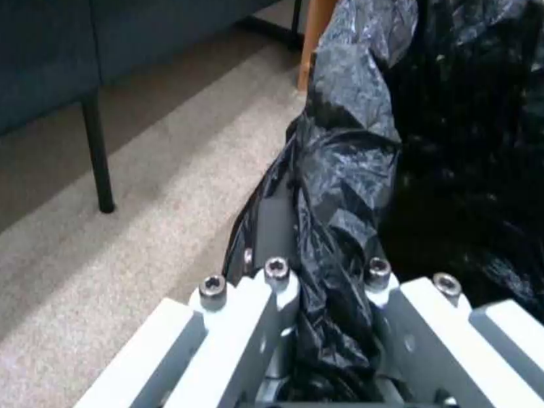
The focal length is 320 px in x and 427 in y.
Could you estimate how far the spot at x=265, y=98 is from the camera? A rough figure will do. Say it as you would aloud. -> one hundred one centimetres
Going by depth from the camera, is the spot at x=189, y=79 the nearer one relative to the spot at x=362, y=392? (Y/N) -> N
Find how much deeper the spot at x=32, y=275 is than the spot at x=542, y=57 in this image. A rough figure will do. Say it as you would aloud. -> thirty-three centimetres
